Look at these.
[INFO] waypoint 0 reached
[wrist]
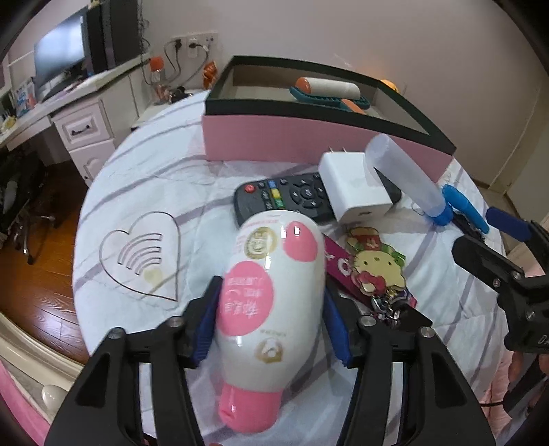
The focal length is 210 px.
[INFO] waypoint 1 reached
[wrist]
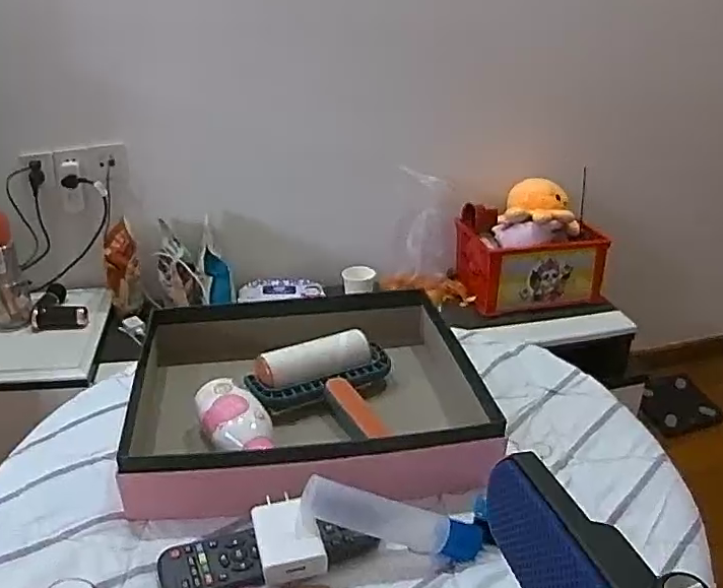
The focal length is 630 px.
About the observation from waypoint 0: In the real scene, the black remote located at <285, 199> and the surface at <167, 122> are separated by 18 cm, point to point.
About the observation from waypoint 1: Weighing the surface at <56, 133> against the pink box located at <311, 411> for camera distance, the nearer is the pink box located at <311, 411>.
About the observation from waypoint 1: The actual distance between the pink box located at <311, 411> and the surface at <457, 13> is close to 108 cm.
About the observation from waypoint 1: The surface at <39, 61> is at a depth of 115 cm.
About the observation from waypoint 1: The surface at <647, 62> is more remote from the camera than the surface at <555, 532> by 133 cm.
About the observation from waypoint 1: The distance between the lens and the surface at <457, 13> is 129 cm.
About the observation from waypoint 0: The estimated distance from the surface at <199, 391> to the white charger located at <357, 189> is 15 cm.
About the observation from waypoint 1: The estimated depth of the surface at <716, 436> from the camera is 156 cm.
